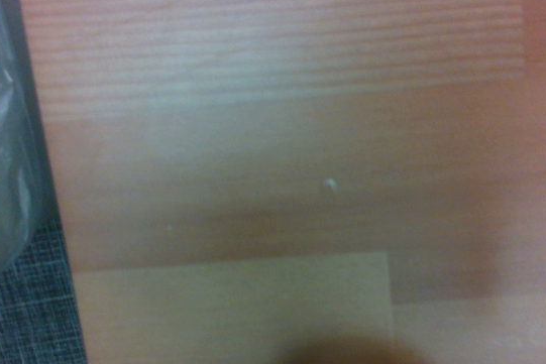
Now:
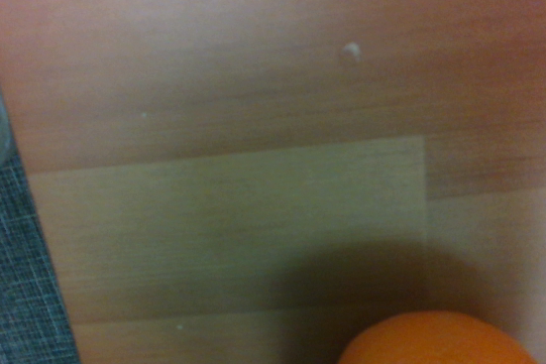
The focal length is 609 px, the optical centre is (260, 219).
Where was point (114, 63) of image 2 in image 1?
[150, 188]
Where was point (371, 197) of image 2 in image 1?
[347, 299]
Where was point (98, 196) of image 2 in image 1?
[127, 291]
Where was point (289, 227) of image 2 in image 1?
[280, 321]
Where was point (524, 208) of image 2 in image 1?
[468, 313]
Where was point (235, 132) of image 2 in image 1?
[241, 244]
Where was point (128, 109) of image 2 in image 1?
[158, 223]
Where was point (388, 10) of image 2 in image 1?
[359, 159]
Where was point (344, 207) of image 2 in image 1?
[326, 306]
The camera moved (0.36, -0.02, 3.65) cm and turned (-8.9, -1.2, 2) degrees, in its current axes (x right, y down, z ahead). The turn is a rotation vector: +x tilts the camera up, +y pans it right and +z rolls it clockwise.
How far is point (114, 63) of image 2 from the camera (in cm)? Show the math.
Match in image 1: (150, 188)
Lens distortion: small
Without the rotation = (150, 188) rotated by (8.9, 1.2, -2) degrees = (158, 96)
Parallax in x = 158 - 114 = 44 px
Pixels from centre = 158 - 260 = -102 px
Depth = (focal length * move right - pixels from centre * move ahead) / parallax = (609 * 0.36 - (-102) * 3.65) / 44 = (219.24 - (-372.3)) / 44 = 591.54 / 44 = 13.4 cm
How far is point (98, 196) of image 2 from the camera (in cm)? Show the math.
Match in image 1: (127, 291)
Lens distortion: small
Without the rotation = (127, 291) rotated by (8.9, 1.2, -2) degrees = (142, 200)
Parallax in x = 142 - 98 = 44 px
Pixels from centre = 142 - 260 = -118 px
Depth = (focal length * move right - pixels from centre * move ahead) / parallax = (609 * 0.36 - (-118) * 3.65) / 44 = (219.24 - (-430.7)) / 44 = 649.94 / 44 = 14.8 cm
